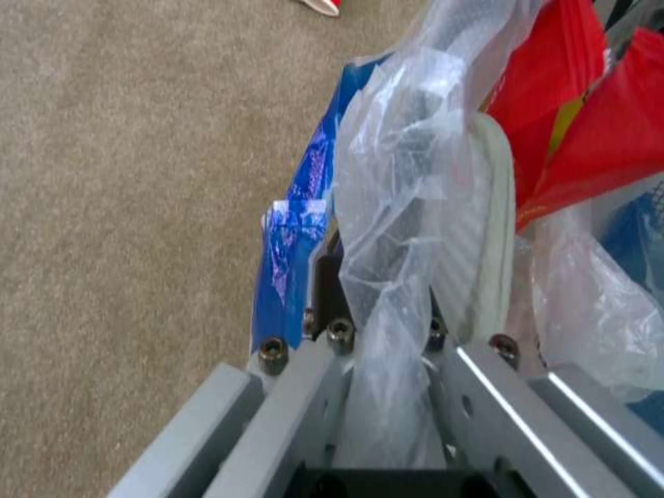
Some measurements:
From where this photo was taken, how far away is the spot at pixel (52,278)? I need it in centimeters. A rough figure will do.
The camera is 34 cm from the spot at pixel (52,278).
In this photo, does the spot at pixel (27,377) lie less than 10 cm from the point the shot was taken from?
no
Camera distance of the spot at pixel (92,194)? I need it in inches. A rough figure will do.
Looks like 15 in.
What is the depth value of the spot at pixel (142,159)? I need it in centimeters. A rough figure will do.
That's 39 cm.
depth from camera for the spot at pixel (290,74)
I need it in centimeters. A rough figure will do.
Its depth is about 47 cm.
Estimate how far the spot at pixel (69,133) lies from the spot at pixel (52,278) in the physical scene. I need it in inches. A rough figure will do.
About 5 in.
